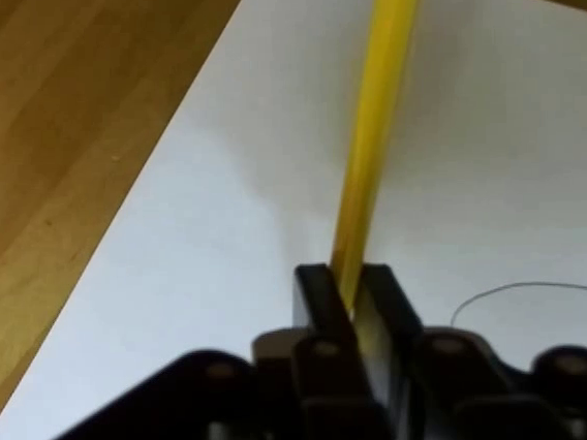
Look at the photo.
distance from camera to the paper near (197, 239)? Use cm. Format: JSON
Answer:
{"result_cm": 23.0}
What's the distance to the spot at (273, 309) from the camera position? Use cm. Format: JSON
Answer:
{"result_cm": 21.7}
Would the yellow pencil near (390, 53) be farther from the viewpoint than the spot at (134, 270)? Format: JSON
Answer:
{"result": false}
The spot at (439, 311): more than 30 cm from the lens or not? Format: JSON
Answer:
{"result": false}
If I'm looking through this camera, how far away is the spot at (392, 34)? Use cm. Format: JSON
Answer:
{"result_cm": 13.2}
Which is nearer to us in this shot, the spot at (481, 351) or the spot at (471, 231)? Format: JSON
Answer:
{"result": "spot at (481, 351)"}
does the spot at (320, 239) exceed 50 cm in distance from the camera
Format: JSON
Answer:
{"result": false}
